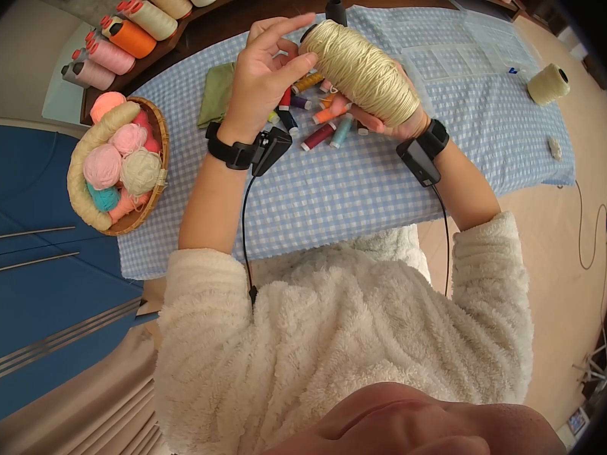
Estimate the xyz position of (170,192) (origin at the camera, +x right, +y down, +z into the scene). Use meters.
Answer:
(-0.257, -0.072, 0.400)

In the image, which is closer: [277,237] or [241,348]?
[241,348]

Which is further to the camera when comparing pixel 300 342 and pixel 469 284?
pixel 469 284

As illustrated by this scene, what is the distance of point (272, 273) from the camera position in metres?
0.583

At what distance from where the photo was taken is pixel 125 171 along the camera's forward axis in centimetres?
28.5

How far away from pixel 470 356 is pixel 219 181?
13.16 inches

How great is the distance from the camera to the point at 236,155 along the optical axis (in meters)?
0.244

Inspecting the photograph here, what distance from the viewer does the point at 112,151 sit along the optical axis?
28.1 cm

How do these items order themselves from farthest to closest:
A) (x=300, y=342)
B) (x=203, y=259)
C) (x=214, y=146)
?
(x=203, y=259) > (x=214, y=146) > (x=300, y=342)

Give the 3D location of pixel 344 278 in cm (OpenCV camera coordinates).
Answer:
(6.5, 8.0, 35.8)

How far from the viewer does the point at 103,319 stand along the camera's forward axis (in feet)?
2.368

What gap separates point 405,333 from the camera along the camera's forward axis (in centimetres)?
21.8

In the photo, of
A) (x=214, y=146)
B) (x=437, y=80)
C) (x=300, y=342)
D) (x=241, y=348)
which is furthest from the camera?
(x=437, y=80)

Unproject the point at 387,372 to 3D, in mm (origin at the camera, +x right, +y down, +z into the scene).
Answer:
(69, 112, 149)

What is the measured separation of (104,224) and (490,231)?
66.6cm

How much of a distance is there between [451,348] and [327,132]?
1.084 feet

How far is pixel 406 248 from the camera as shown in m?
0.526

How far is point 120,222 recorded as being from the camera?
38.5 cm

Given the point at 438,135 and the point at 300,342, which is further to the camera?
the point at 438,135

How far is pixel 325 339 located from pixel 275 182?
9.76 inches

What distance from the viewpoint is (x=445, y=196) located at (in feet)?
0.983

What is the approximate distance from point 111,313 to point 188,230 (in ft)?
3.133

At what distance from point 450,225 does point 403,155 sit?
0.503 ft
